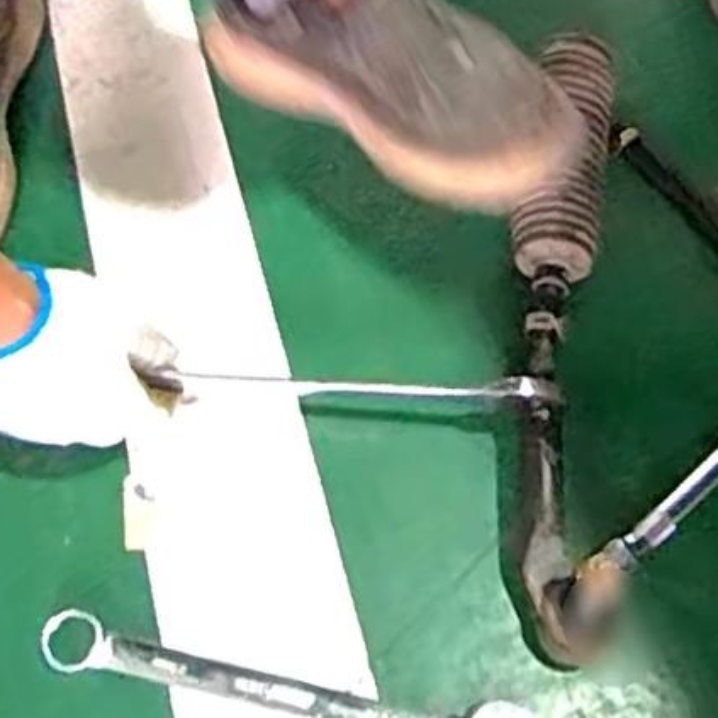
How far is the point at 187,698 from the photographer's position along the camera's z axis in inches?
21.61

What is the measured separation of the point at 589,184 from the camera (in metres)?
0.605

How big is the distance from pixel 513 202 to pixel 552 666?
0.257m

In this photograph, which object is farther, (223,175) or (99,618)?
(223,175)

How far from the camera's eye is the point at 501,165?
0.517m

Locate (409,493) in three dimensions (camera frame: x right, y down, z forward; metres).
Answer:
(0.030, 0.075, 0.598)

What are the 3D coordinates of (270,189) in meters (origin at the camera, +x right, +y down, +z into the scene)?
(-0.060, -0.116, 0.681)

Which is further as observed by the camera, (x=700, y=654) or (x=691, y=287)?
(x=691, y=287)

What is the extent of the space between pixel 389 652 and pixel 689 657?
0.519 feet

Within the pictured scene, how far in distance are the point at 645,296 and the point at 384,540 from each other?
22.7cm

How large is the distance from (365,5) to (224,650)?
0.352m

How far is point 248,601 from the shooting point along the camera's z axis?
1.884 ft

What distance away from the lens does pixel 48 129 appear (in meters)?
0.713

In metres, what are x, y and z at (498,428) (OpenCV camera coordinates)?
(0.082, 0.039, 0.600)

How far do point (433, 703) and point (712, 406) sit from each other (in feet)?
0.766

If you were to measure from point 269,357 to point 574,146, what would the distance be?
0.225 m

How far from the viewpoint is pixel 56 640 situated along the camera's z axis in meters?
0.557

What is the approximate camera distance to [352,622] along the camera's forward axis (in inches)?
22.30

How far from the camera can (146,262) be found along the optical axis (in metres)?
0.649

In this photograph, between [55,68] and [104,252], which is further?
[55,68]

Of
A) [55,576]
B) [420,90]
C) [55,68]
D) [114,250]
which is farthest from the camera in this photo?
[55,68]

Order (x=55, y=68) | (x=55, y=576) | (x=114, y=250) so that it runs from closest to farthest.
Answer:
1. (x=55, y=576)
2. (x=114, y=250)
3. (x=55, y=68)

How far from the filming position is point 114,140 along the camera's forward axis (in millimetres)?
699
